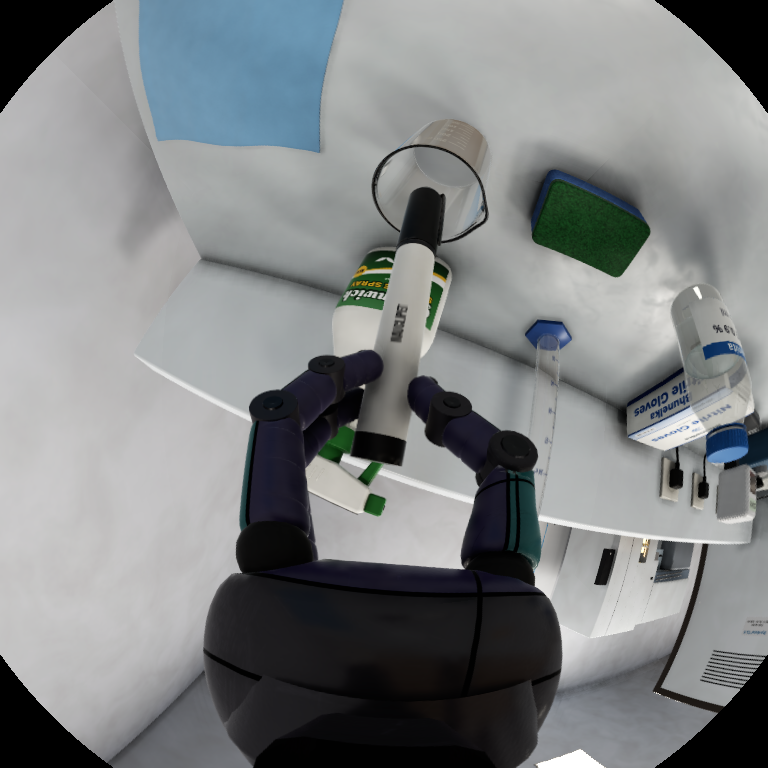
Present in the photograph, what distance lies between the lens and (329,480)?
0.209 m

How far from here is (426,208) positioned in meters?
0.114

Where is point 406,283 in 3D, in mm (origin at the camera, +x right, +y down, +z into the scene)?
(8, -37, 100)

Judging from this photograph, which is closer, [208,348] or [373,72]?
[373,72]

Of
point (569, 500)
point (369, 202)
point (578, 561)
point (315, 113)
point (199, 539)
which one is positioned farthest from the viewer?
point (578, 561)

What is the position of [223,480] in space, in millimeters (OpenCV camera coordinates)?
(-847, 509, 1270)

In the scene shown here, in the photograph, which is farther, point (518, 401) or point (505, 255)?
point (518, 401)

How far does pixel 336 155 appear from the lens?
0.681ft

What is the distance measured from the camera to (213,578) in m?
1.320

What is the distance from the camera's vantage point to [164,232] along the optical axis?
1.606ft

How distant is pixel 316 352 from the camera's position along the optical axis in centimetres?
37.4

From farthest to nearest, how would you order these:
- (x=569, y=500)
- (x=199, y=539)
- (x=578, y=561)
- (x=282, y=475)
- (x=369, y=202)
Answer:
(x=578, y=561), (x=199, y=539), (x=569, y=500), (x=369, y=202), (x=282, y=475)

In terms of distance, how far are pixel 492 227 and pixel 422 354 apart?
0.478 ft

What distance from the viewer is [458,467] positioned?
335mm

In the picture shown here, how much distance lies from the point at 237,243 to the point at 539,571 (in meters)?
3.641

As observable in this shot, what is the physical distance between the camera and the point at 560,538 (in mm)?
2506

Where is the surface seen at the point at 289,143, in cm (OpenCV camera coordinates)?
(-9.4, -24.0, 19.9)

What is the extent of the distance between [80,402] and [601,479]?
106.8 cm

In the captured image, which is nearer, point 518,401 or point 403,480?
point 403,480

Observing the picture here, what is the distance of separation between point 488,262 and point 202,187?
1.280ft

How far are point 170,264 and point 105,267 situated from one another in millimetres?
212

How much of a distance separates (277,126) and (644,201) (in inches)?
13.48

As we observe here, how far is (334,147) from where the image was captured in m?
0.199
